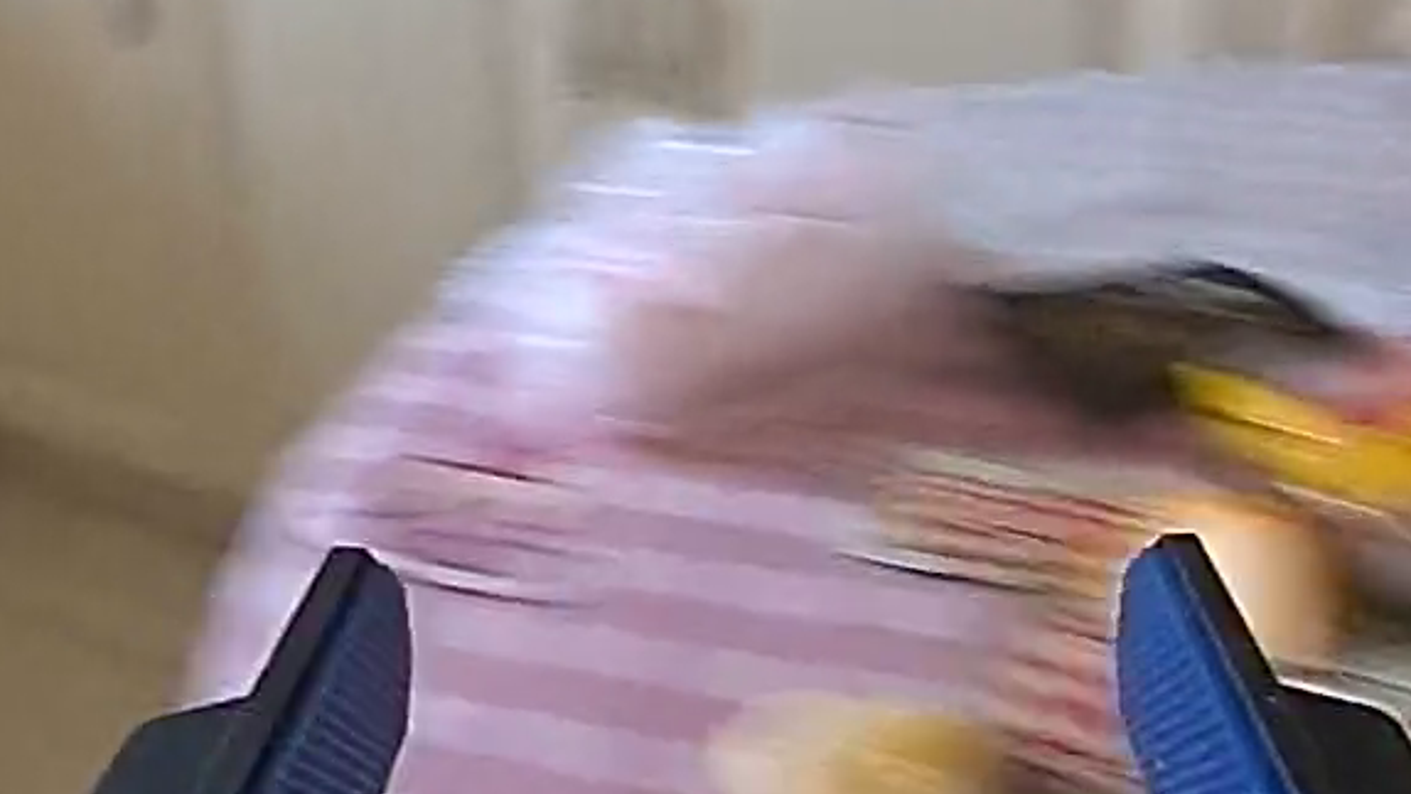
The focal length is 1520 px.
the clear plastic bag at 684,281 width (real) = 10.1 cm
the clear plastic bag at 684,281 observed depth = 32.3 cm
